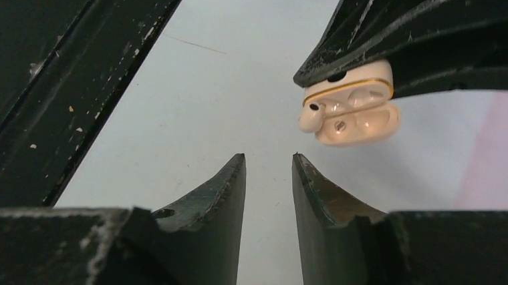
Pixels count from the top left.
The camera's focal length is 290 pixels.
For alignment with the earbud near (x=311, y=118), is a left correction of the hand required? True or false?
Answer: false
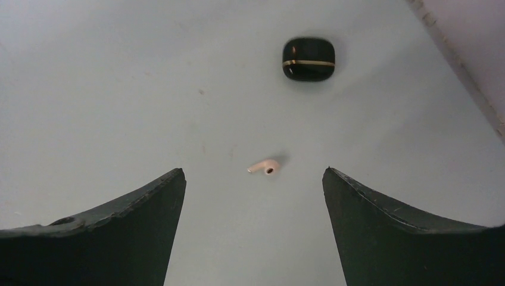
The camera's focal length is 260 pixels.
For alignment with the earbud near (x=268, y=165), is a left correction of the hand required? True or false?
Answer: false
